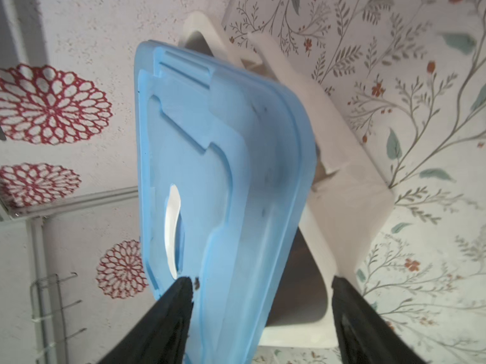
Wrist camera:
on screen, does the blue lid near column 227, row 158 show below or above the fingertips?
Above.
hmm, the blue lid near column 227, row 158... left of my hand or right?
Left.
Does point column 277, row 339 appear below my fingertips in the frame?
Yes.
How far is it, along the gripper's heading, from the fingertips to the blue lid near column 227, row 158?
Approximately 2.1 in.
